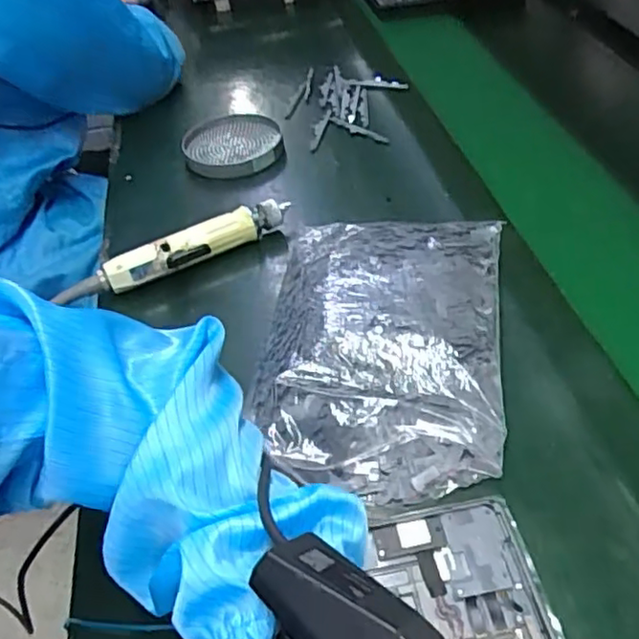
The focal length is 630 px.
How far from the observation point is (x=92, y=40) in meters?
0.67

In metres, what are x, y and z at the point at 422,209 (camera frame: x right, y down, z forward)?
(0.099, -0.105, 0.607)

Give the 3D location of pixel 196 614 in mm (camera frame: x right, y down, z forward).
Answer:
(-50, 120, 256)

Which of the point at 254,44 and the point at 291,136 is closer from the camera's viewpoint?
the point at 291,136

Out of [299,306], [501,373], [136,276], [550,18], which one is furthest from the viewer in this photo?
[550,18]

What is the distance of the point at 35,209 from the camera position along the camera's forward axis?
80.9 cm

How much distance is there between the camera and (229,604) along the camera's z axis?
0.26 m

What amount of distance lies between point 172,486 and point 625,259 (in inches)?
19.82

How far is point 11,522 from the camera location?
118.8 cm

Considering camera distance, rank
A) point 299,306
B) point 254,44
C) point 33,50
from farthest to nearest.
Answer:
point 254,44 → point 33,50 → point 299,306

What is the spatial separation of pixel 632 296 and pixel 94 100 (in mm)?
627

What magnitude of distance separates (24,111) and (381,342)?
523 millimetres

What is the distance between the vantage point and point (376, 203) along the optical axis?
2.097 ft

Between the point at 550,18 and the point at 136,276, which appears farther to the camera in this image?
the point at 550,18

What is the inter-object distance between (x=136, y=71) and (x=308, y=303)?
1.342 ft

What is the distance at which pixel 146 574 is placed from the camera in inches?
11.89

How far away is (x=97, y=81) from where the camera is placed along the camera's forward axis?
2.368 feet

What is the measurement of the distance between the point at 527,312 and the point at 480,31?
2.153 ft

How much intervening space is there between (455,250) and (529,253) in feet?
0.27

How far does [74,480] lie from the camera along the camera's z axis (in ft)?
0.95

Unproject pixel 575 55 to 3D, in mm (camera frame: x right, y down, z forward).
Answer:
(390, -401, 961)

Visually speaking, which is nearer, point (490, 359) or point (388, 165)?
point (490, 359)

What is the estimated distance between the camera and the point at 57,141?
0.78 m
